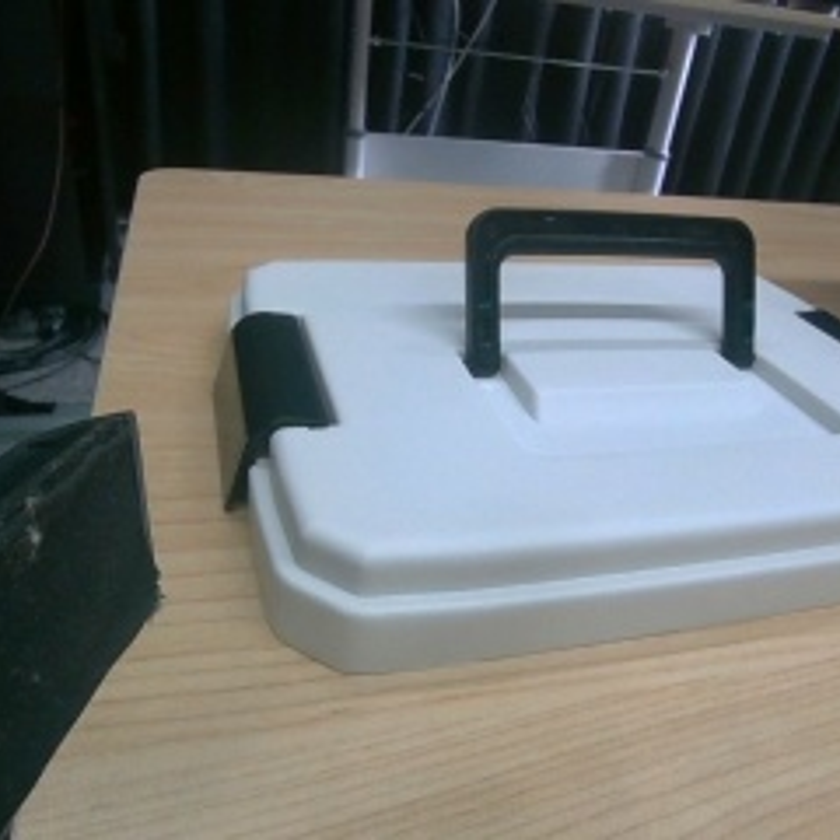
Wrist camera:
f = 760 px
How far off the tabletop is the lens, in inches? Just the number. 5.1
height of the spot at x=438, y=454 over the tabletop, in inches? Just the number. 1.1
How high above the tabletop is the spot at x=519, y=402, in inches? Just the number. 0.9
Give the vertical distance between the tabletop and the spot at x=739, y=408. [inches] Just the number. 1.0
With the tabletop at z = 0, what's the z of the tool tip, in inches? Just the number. 2.7
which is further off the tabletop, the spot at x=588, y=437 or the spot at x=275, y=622 spot at x=588, y=437
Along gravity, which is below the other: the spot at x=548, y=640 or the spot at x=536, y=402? spot at x=548, y=640
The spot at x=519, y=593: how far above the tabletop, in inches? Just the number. 0.7
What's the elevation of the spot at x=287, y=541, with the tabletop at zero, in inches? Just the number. 0.7
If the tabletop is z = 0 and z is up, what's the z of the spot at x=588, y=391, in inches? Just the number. 1.1
